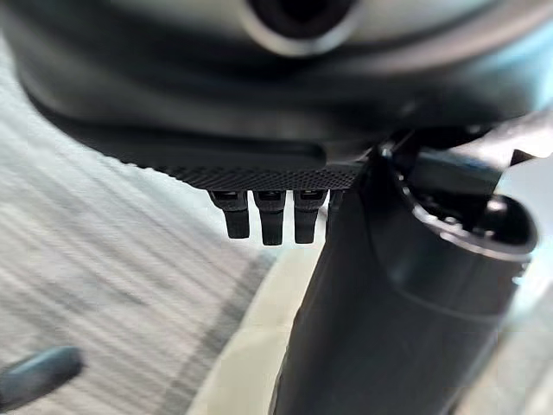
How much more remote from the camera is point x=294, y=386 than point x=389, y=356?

approx. 20 mm

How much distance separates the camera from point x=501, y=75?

approx. 46 mm

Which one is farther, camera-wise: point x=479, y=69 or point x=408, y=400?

point x=408, y=400

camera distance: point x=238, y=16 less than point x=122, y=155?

yes

